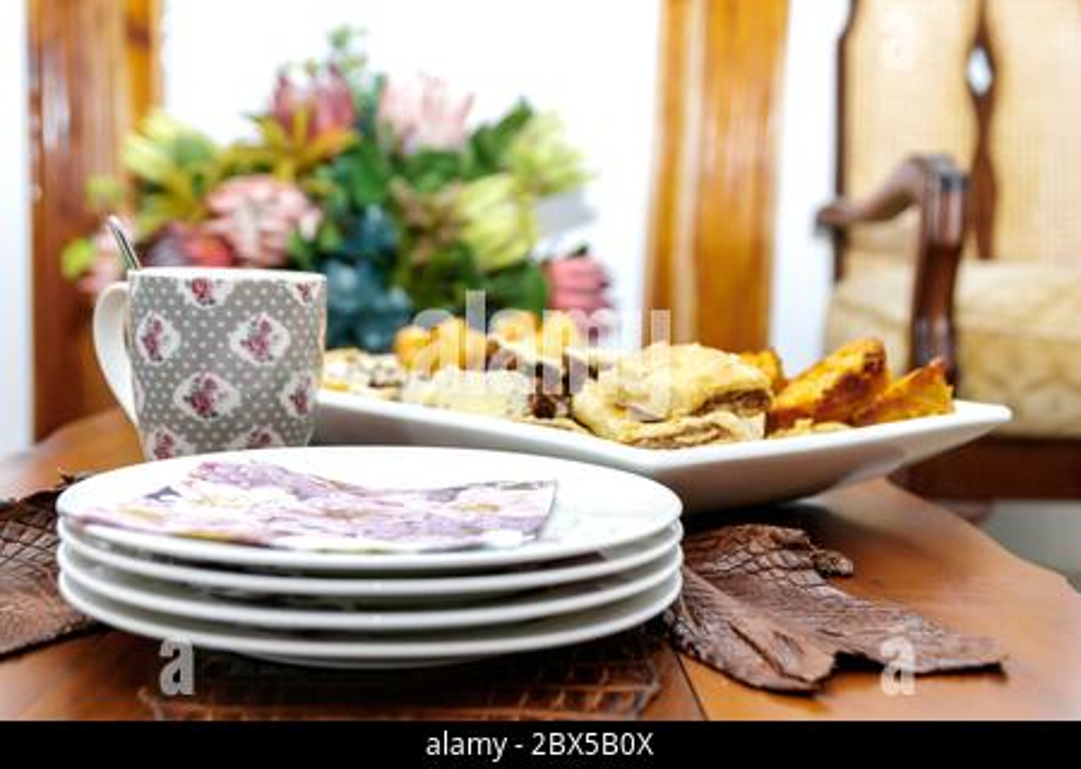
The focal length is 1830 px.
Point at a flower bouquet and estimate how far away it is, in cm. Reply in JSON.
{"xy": [351, 198], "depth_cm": 145.6}
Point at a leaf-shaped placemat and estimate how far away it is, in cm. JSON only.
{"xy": [798, 613], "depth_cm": 60.6}
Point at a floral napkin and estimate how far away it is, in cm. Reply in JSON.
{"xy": [332, 510], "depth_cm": 59.5}
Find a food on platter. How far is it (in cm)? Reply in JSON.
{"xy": [640, 385], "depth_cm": 74.8}
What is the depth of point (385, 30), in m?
1.943
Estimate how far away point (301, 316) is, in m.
0.757
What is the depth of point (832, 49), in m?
1.925
